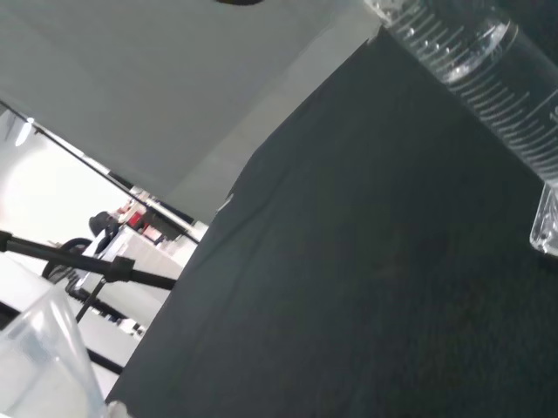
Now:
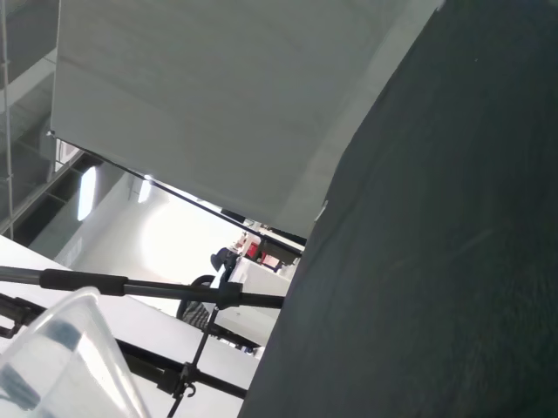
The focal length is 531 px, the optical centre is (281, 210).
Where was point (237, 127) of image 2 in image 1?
[146, 95]
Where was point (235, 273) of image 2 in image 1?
[116, 242]
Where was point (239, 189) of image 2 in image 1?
[135, 158]
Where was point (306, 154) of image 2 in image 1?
[211, 138]
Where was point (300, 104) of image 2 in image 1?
[215, 88]
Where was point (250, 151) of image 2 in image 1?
[155, 122]
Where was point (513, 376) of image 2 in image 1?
[400, 398]
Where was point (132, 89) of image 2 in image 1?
[39, 29]
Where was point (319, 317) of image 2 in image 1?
[215, 310]
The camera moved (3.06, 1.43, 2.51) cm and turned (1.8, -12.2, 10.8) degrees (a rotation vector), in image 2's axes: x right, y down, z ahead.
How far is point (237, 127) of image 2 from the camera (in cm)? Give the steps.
Same point in image 1: (146, 95)
Lens distortion: small
With the camera's turn undone = (146, 95) rotated by (-1.8, 12.2, -10.8) degrees = (245, 132)
Disparity in x = 245 − 237 = 8 px, too small to triangulate
Depth by eye ≈ 199.2 cm
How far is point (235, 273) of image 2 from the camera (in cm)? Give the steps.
Same point in image 1: (116, 242)
Lens distortion: small
With the camera's turn undone = (116, 242) rotated by (-1.8, 12.2, -10.8) degrees = (243, 276)
Disparity in x = 243 − 235 = 8 px, too small to triangulate
Depth by eye ≈ 265.9 cm
